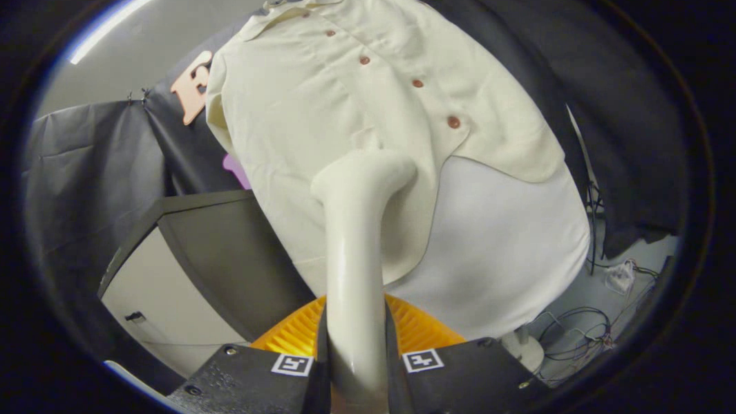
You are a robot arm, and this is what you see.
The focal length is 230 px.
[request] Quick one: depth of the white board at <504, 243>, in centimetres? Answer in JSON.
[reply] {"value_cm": 22.6}
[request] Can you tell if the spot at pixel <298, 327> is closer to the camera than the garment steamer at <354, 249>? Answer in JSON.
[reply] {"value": true}
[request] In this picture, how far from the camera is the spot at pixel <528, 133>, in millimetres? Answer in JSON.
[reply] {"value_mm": 211}
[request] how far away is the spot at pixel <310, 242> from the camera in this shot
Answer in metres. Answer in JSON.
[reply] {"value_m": 0.250}
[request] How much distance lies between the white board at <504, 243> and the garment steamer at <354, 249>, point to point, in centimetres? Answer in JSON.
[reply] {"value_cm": 19.4}
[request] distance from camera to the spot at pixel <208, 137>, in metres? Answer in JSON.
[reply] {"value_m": 0.613}
